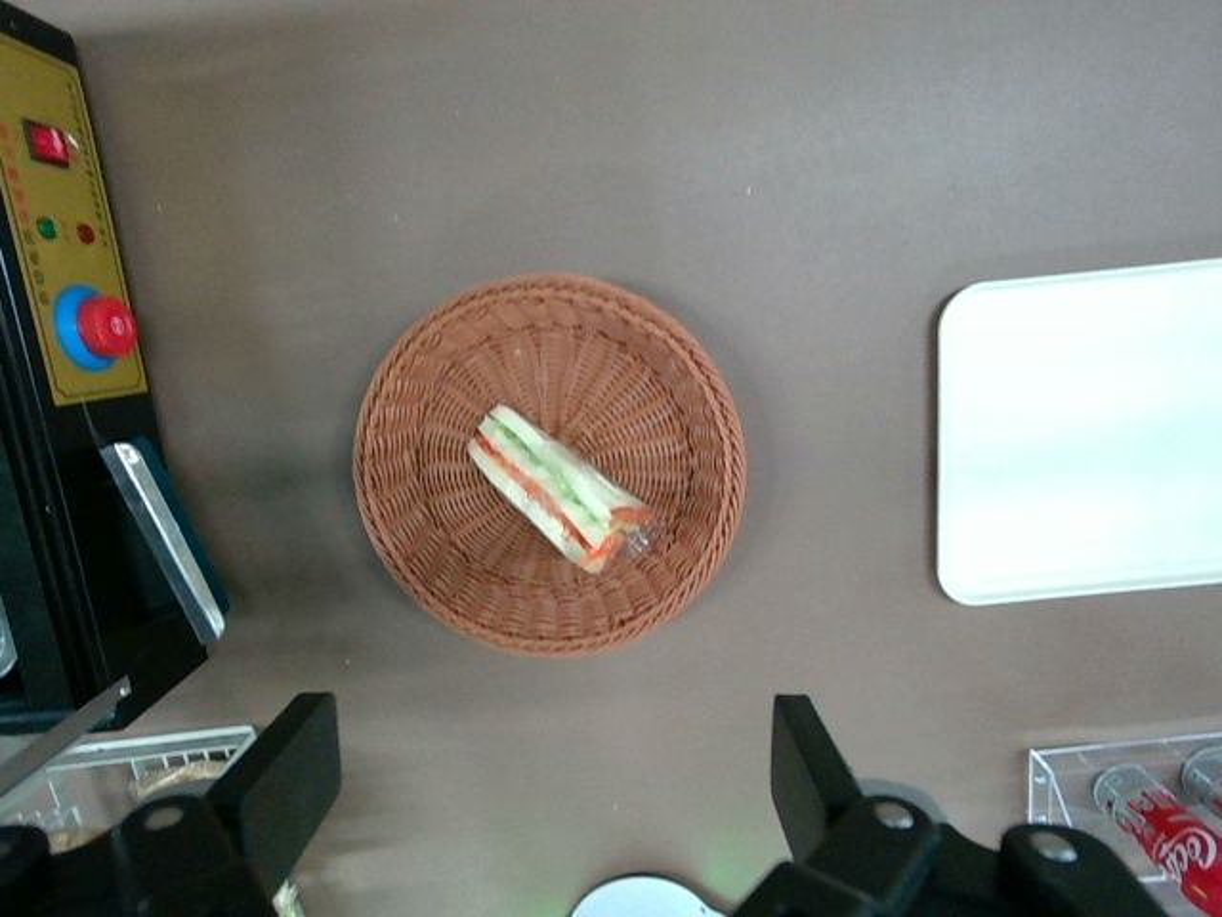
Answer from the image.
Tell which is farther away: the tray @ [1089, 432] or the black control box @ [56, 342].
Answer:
tray
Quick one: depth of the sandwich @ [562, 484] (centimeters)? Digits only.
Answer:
51.3
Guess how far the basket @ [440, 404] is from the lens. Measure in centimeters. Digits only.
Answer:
58.4
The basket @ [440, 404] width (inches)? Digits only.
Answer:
11.5
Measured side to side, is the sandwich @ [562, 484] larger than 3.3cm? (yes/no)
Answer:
Yes
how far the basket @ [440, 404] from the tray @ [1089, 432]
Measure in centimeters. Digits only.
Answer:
52.2
